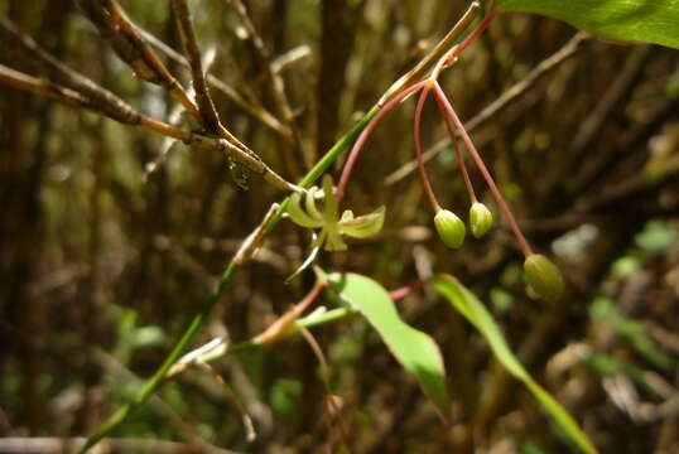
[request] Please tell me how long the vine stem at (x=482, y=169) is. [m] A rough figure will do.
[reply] Approx. 0.02 m
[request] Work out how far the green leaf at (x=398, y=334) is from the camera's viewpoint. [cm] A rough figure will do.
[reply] Approx. 11 cm
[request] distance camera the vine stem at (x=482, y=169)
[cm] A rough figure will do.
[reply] Approx. 10 cm
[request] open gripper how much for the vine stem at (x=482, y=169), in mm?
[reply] Approx. 1 mm
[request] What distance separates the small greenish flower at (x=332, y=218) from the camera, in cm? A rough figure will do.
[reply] Approx. 10 cm
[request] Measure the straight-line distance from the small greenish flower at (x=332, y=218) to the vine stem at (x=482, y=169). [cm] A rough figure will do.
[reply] Approx. 2 cm
